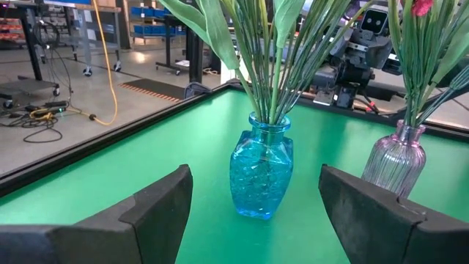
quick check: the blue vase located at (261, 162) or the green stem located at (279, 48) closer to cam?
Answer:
The green stem is closer to the camera.
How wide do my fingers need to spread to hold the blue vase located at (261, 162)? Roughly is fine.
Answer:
Looks like 0.07 m.
